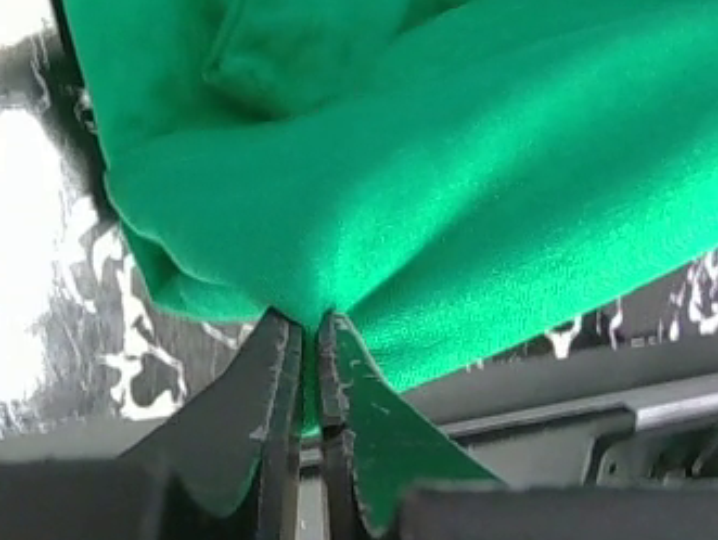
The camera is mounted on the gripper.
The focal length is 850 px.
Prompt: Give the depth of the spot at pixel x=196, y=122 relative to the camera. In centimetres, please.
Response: About 27.6 cm

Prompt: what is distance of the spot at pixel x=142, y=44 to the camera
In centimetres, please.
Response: About 26.2 cm

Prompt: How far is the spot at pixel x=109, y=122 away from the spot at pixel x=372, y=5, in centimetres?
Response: About 10.0 cm

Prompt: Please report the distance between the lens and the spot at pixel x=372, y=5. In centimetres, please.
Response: About 29.3 cm

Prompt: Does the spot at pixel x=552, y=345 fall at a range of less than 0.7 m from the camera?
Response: Yes

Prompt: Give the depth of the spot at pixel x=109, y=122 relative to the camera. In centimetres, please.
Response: About 26.4 cm

